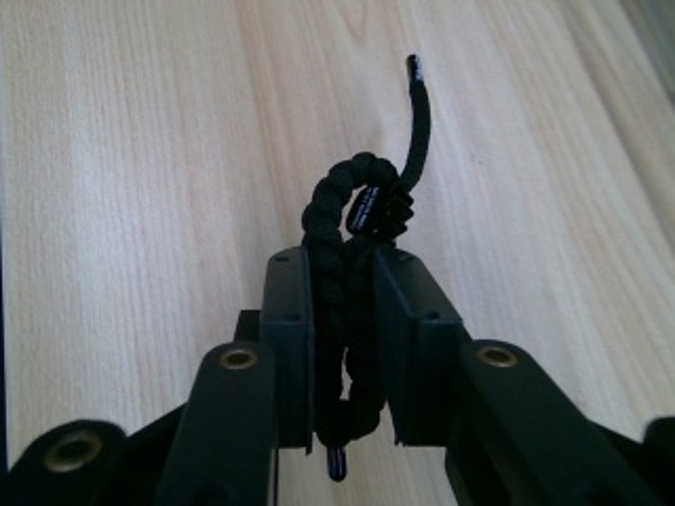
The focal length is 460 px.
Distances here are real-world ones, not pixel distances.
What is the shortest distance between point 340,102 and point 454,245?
0.204 feet

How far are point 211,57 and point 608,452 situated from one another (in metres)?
0.155

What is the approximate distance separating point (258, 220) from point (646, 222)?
0.429 feet

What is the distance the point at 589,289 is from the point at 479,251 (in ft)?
0.122

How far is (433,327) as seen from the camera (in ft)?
0.241

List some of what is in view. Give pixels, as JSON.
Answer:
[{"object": "black braided cord", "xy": [353, 262]}]

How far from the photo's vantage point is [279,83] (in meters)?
0.157

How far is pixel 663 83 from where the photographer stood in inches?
7.14

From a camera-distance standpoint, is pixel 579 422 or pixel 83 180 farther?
pixel 83 180

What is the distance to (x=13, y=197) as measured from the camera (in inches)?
5.20

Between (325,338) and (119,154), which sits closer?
(325,338)

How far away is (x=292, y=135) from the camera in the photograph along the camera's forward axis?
0.499ft

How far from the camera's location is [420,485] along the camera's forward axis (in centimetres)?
12.7

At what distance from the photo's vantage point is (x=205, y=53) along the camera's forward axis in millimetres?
156

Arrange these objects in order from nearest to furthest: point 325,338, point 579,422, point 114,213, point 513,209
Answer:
point 579,422 → point 325,338 → point 114,213 → point 513,209

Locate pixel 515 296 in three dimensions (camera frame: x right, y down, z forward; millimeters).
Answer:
(55, 14, 148)

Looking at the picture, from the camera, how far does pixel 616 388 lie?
14.4cm

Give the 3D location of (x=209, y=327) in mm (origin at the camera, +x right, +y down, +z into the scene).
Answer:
(-37, 22, 131)
